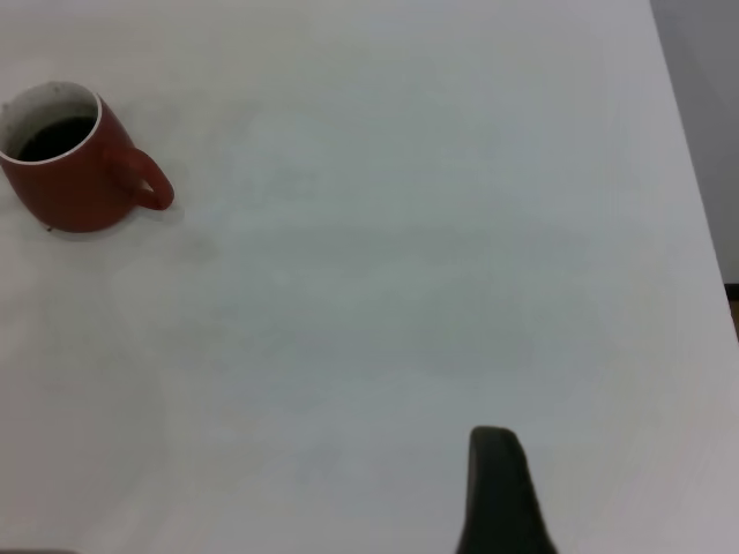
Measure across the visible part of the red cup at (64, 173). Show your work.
Actual span ≈ 9.0 cm
Endpoints: (27, 205), (122, 126)
Span in the image = √((122 - 27)² + (205 - 126)²) = 124 px
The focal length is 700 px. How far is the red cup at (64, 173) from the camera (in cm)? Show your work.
Depth = focal length × actual span / span in the image = 700 × 9.0 / 124 = 50.8 cm
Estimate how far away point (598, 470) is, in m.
0.47
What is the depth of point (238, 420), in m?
0.48
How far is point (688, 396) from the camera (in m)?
0.49
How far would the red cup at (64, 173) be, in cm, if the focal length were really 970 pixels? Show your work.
Depth = focal length × actual span / span in the image = 970 × 9.0 / 124 = 70.4 cm
